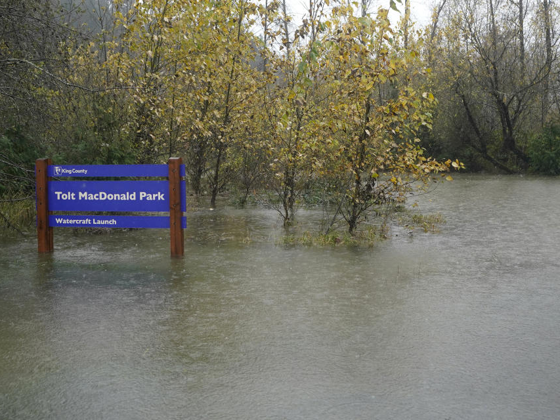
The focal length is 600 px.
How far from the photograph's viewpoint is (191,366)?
4498mm

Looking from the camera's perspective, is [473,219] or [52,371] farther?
[473,219]

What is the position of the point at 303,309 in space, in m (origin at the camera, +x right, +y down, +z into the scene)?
(0.24, 1.00, 6.05)

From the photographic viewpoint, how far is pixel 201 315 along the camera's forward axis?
230 inches

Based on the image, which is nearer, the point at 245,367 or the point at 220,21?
the point at 245,367

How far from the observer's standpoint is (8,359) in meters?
4.61

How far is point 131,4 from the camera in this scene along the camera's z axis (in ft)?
39.8

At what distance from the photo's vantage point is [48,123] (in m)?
9.02

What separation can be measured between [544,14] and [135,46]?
26196mm

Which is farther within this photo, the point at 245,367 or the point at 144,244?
the point at 144,244

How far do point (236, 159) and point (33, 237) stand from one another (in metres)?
7.47

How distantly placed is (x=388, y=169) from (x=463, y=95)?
2357cm

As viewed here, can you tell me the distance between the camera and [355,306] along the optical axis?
618 centimetres

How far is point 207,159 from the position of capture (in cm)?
1674

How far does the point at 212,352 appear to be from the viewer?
480 cm

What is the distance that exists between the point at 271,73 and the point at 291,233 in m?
3.15

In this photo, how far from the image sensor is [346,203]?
14.6 meters

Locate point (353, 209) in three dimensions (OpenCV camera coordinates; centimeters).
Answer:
(134, -2, 1098)

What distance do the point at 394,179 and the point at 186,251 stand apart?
356 cm

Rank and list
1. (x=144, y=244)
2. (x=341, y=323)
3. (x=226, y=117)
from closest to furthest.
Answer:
(x=341, y=323)
(x=144, y=244)
(x=226, y=117)

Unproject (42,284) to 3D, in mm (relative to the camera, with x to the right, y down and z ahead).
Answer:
(-2828, 887, 7092)

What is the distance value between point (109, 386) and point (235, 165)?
13.5m

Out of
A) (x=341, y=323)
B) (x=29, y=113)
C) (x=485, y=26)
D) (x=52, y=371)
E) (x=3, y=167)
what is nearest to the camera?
(x=52, y=371)
